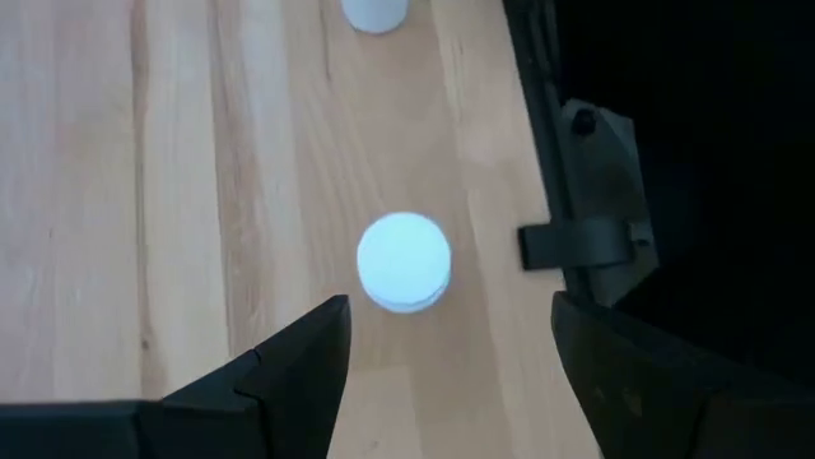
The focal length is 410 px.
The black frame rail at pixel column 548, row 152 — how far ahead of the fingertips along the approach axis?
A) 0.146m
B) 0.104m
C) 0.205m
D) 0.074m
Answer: A)
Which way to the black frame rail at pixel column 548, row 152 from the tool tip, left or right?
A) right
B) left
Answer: A)
